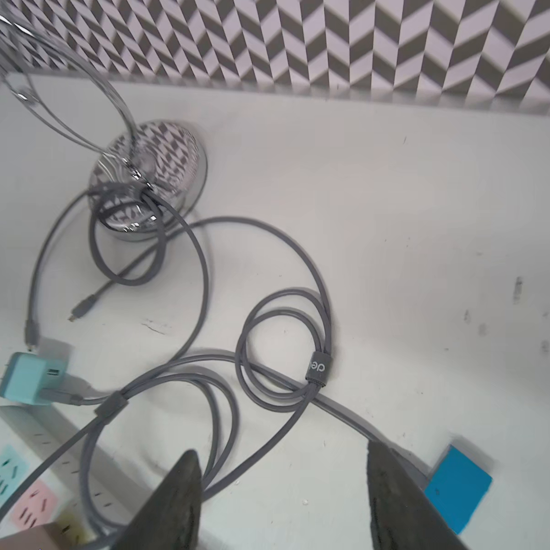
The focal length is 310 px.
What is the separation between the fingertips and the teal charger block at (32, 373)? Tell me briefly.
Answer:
Approximately 11.4 in.
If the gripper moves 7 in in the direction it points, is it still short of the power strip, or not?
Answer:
No.
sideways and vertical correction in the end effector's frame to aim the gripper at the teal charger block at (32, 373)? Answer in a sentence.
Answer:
Move 8.5 in left and 4.3 in down.
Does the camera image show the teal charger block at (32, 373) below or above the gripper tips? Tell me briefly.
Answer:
The teal charger block at (32, 373) appears above the gripper tips in the camera image.
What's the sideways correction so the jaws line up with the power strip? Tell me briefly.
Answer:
Best guess: 8.5 in left.
